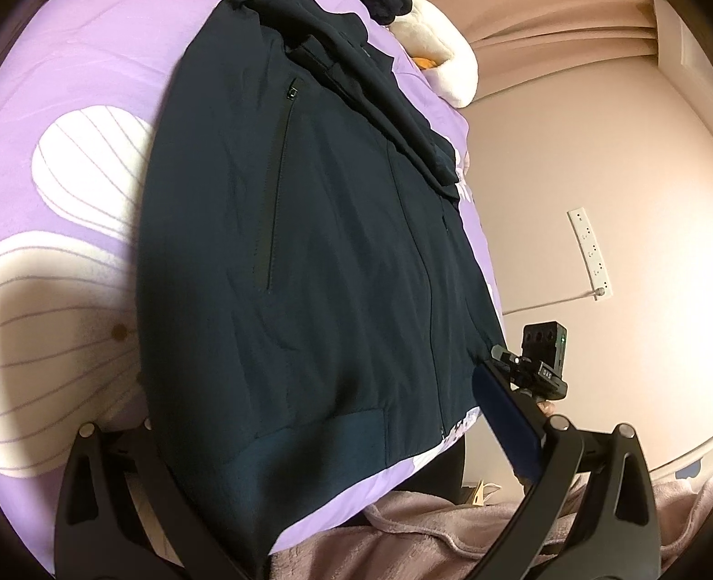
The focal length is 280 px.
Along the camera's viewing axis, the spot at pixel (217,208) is 11.5 cm out.
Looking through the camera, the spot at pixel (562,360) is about 32.7 cm away.
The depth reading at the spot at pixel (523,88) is 117.2 cm.
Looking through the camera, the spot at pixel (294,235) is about 15.4 cm away.
